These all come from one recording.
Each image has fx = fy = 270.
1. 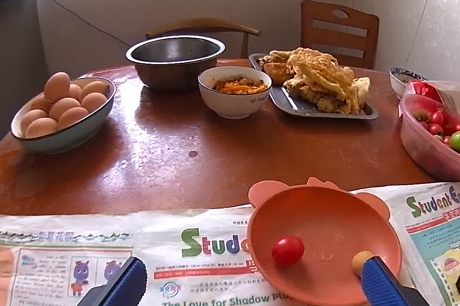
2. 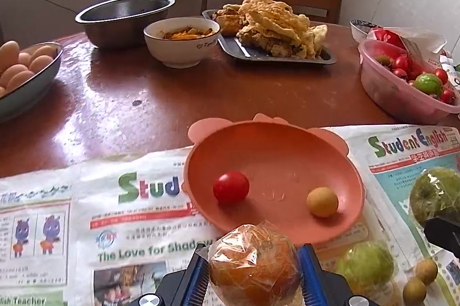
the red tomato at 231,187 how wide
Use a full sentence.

A grasp on the red tomato at 231,187 requires a jaw opening of about 1.2 inches.

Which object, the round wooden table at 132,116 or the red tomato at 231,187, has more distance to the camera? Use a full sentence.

Ranking the round wooden table at 132,116 and the red tomato at 231,187 by depth, the farther comes out as the round wooden table.

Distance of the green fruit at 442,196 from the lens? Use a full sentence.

From where the picture was taken, the green fruit at 442,196 is about 5.1 inches away.

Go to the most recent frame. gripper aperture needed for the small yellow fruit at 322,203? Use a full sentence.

The breadth of the small yellow fruit at 322,203 is about 1.1 inches.

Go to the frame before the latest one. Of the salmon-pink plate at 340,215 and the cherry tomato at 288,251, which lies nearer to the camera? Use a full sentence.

Looking at the salmon-pink plate at 340,215 and the cherry tomato at 288,251, the camera sits closer to the cherry tomato.

